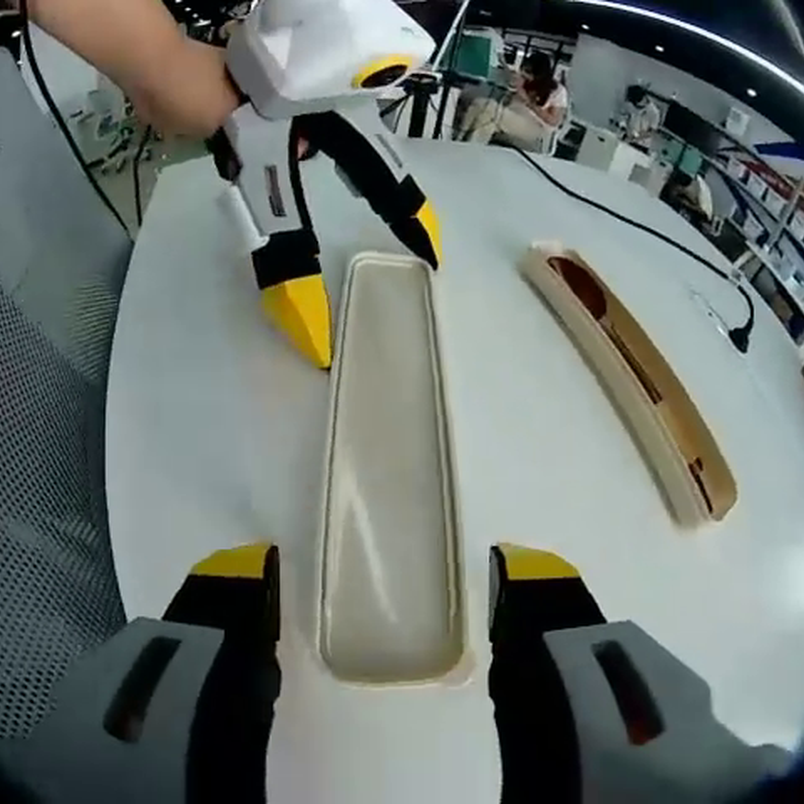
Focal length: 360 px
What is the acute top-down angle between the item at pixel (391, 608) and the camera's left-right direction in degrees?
89

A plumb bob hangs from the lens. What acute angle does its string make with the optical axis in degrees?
35

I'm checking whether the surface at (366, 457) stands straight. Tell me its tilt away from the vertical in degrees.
90

